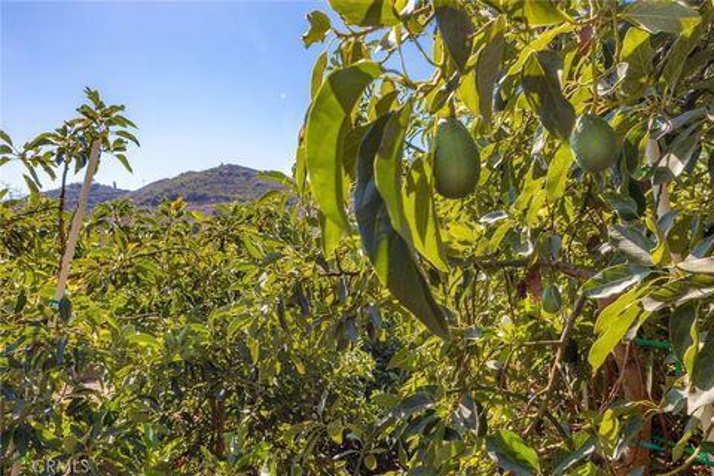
Along its longest axis, how long is the green avocado at pixel (x=455, y=159)?
(1) 6 in (2) 4 in
Answer:
(2)
Which object has the greater depth, the green avocado at pixel (x=455, y=159) or the green leaf at pixel (x=390, y=241)?
(1) the green leaf (2) the green avocado
Answer:
(2)
Need the green leaf at pixel (x=390, y=241)'s length.
(1) 8 in (2) 11 in
Answer:
(1)
